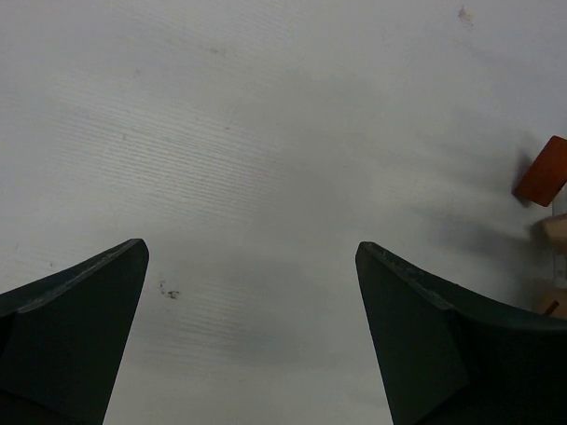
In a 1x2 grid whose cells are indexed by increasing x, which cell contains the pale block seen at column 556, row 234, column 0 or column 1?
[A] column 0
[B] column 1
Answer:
[B]
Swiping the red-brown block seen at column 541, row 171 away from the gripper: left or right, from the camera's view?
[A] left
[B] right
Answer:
[B]
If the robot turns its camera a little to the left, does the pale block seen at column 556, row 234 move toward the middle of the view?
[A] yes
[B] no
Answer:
[B]
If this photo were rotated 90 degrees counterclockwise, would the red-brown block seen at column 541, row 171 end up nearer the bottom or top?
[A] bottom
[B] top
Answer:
[B]
